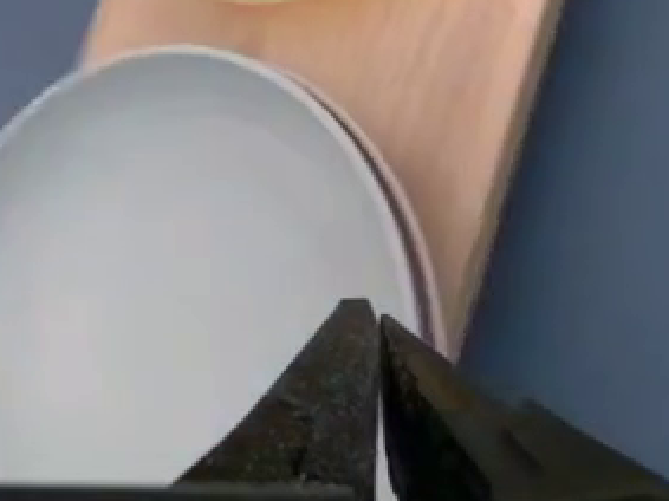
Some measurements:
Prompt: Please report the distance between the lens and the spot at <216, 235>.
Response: It's 23.7 centimeters away.

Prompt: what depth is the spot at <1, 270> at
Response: Roughly 26.3 centimeters.

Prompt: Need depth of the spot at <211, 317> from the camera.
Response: Estimated at 24.0 centimeters.

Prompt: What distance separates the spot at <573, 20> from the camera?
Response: Maybe 25.2 centimeters.

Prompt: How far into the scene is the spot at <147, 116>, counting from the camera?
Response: About 23.8 centimeters.

